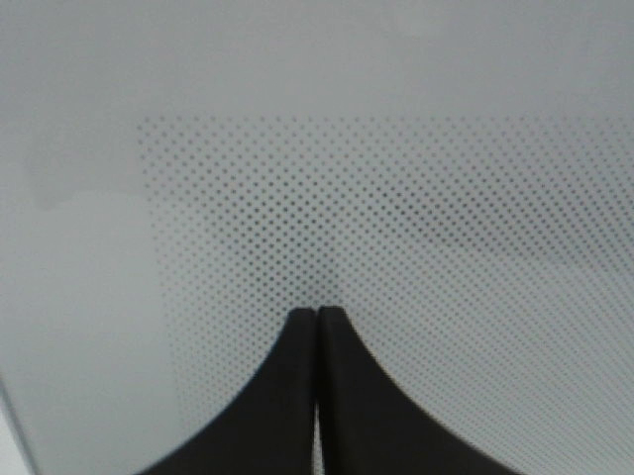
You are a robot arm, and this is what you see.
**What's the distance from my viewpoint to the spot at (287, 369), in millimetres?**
That's 87 millimetres.

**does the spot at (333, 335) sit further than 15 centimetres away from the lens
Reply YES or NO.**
NO

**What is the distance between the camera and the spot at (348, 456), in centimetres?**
Depth: 6.2 centimetres.

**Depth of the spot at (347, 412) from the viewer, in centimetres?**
Around 7.4 centimetres.

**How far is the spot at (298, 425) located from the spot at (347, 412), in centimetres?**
Just about 0.8 centimetres.

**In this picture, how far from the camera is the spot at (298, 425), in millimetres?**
Roughly 71 millimetres from the viewpoint.

